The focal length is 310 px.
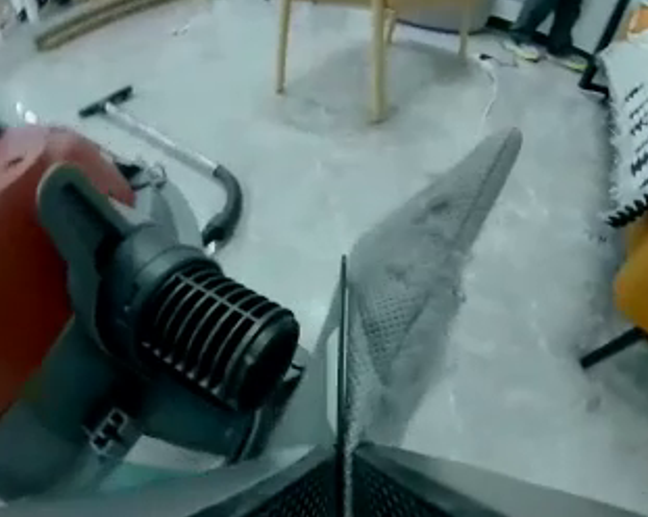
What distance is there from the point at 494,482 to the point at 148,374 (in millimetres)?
136

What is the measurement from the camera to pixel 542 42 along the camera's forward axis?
176.1 centimetres

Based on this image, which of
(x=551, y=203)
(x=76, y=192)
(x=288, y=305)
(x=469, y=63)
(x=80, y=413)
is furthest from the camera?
(x=469, y=63)

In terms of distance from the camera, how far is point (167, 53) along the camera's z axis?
1627mm

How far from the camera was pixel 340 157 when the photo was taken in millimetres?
843

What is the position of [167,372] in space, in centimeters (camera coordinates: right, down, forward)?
(-6.1, 4.2, 11.1)

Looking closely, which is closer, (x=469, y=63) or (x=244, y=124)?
(x=244, y=124)

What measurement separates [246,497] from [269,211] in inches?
26.77

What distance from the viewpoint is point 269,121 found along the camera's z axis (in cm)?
98.0

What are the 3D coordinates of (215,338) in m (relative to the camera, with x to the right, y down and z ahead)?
(-0.038, 0.027, 0.104)

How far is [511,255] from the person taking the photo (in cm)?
62.2

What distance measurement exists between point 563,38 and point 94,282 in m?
2.590

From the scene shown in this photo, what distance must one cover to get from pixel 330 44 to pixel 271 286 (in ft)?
4.914

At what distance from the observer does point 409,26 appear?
6.045 ft

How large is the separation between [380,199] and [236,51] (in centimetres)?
137.2

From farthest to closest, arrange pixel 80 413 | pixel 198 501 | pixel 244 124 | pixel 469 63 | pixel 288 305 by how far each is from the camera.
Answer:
1. pixel 469 63
2. pixel 244 124
3. pixel 288 305
4. pixel 80 413
5. pixel 198 501

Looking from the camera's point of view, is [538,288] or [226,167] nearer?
[538,288]

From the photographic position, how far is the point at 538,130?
3.231 feet

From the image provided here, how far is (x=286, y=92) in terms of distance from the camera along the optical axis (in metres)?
1.122

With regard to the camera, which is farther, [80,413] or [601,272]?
[601,272]

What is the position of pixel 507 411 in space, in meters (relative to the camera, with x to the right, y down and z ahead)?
(0.294, 0.241, 0.421)

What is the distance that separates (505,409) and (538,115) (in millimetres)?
1185

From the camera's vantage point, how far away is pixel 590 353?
442 millimetres
